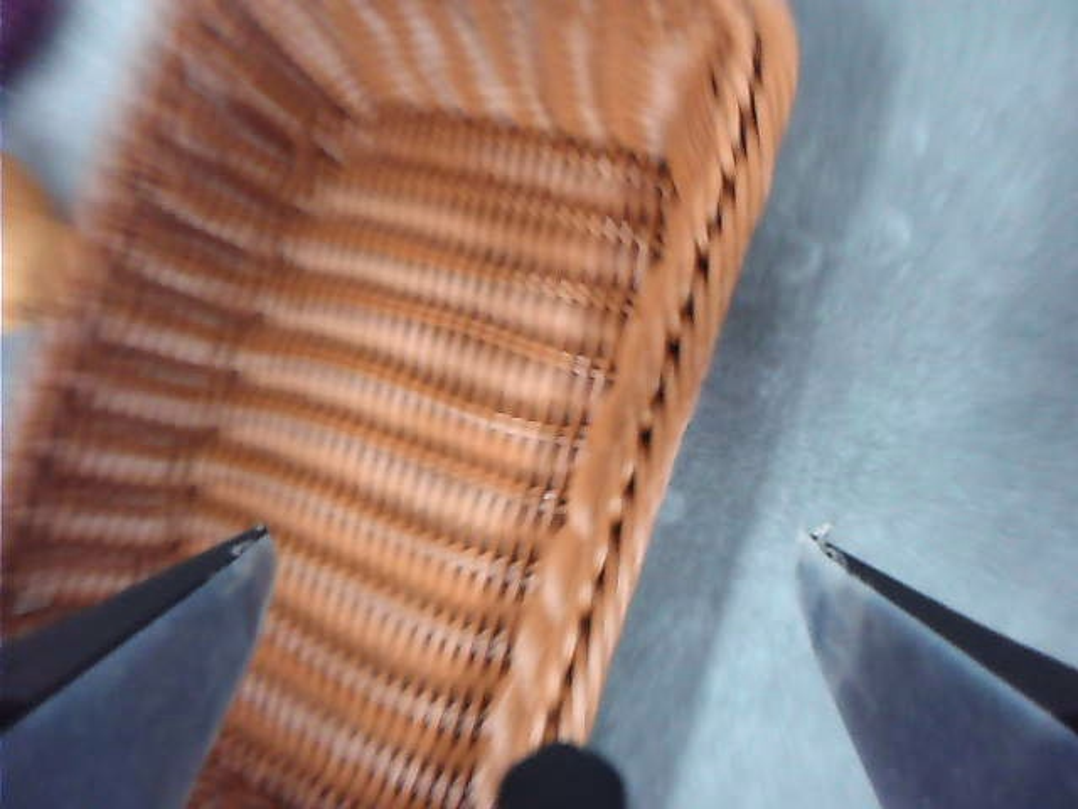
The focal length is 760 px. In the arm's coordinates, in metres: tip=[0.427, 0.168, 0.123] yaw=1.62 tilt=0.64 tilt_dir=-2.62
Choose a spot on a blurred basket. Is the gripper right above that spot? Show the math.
Blurred basket: at (423, 407)
Where the gripper would land: (598, 549)
Error right in the image ≈ -0.076 m
Error up in the image ≈ 0.045 m
Image right, in the arm's axes = (cos(yaw), sin(yaw)) = (cos(1.62), sin(1.62)) = (-0.049, 0.999)
Image up, in the arm's axes = (-sin(yaw), cos(yaw)) = (-0.999, -0.049)
Move = error right · image right + error up · image up = -0.076 · (-0.049, 0.999) + 0.045 · (-0.999, -0.049) = (-0.041, -0.078) m
Goal = tip + move = (0.427, 0.168) + (-0.041, -0.078) = (0.386, 0.090) m
Distance to move = √((-0.041)² + (-0.078)²) = 0.088 m
Lined up (within 0.02 m)? 0.088 ≥ 0.02, so no
